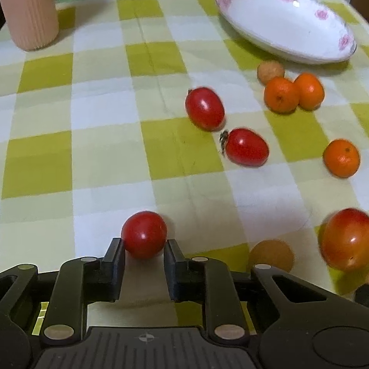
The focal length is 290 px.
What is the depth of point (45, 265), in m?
0.174
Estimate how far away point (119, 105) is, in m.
0.245
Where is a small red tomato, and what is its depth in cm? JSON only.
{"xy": [144, 234], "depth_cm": 15.0}
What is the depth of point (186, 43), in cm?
29.5
